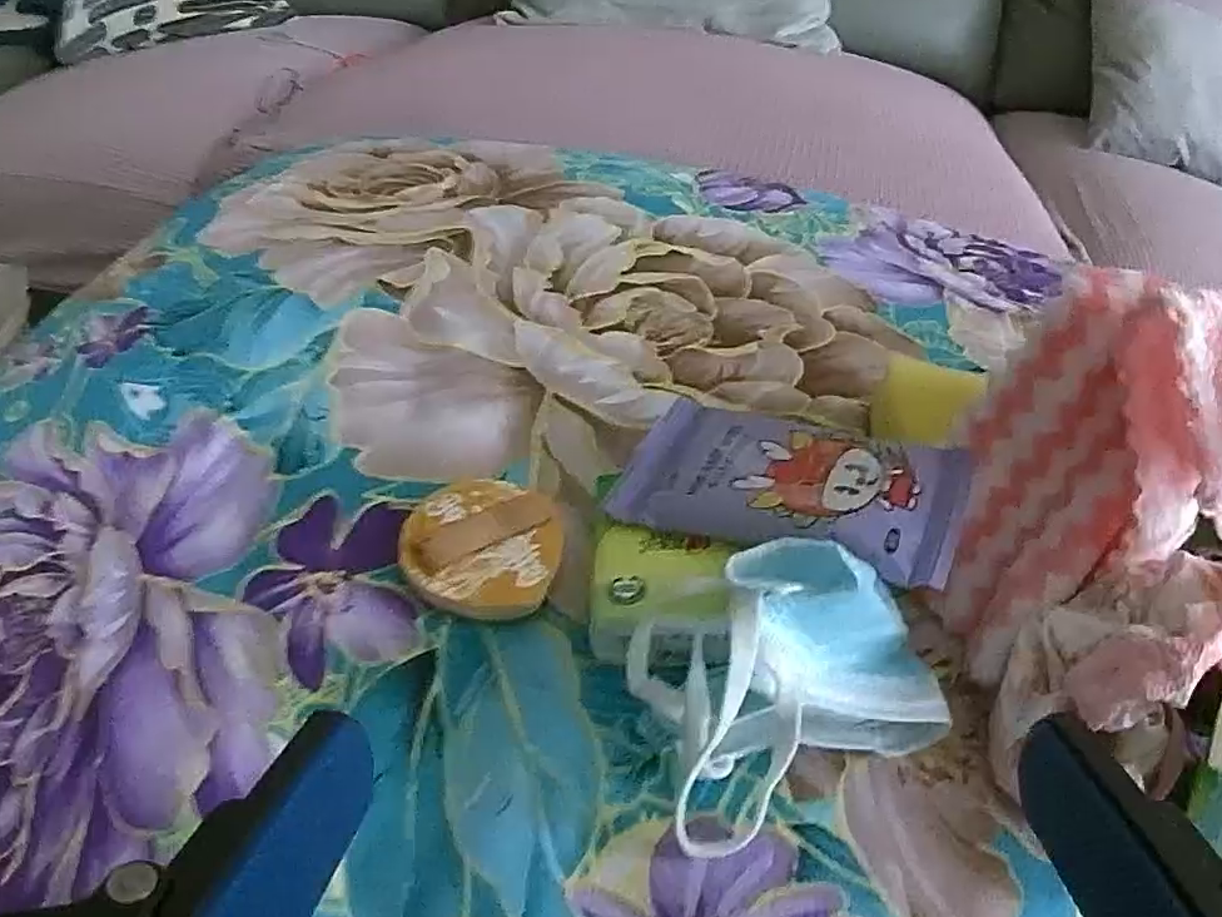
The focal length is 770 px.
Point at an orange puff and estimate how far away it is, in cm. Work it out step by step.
Location: (480, 534)
Opposite edges: (400, 541), (562, 559)
Size in the image = √((562 − 400)² + (559 − 541)²) = 163 px
True size ≈ 5.1 cm
Distance = focal length × true size / size in the image = 770 × 5.1 / 163 = 24.1 cm
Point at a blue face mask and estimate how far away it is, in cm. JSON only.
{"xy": [825, 645], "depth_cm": 19.2}
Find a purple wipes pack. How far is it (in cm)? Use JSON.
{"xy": [788, 500], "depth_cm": 22.2}
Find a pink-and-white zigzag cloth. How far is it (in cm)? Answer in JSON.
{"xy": [1121, 452], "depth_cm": 20.3}
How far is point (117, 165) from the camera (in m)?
0.575
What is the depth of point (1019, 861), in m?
0.187
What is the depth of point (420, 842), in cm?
17.4
